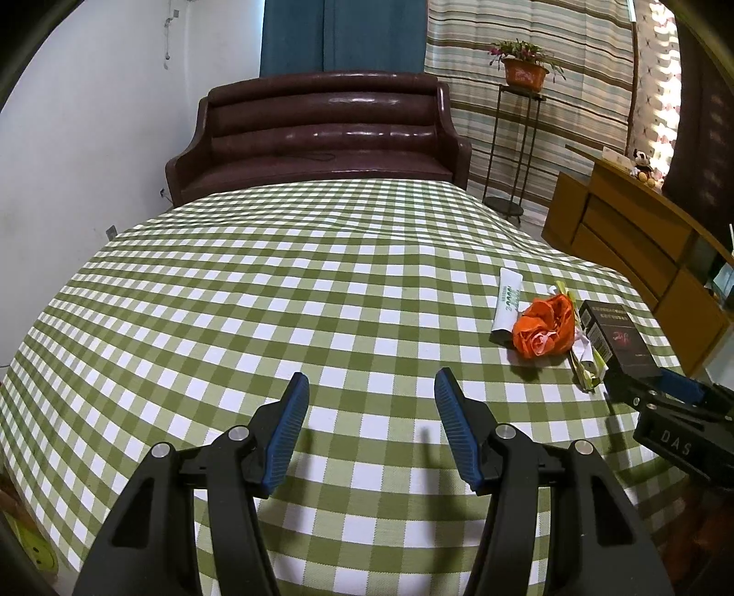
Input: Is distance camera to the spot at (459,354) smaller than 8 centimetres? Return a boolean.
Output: false
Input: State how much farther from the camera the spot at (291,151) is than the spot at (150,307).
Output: 145.3 centimetres
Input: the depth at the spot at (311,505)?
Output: 10.9 centimetres
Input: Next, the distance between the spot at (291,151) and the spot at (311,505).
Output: 200.3 centimetres
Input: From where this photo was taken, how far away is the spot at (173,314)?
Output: 20.1 centimetres
